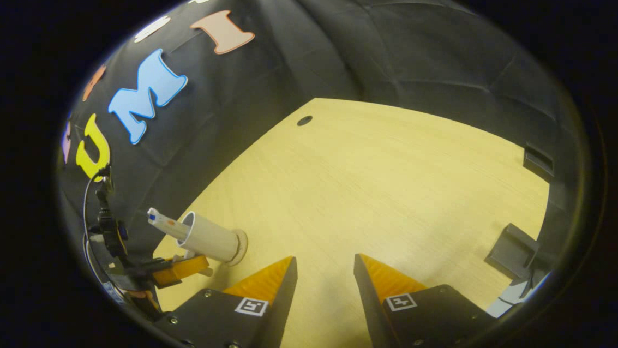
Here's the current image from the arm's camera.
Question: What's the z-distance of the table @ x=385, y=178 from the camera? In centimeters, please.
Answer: 25.0 cm

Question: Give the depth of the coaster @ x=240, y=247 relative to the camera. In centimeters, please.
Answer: 28.7 cm

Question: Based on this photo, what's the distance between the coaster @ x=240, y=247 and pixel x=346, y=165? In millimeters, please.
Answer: 258 mm

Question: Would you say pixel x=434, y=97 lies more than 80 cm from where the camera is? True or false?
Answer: False

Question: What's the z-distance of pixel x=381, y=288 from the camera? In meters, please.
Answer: 0.079 m

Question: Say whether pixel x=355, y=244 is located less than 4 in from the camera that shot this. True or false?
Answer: False

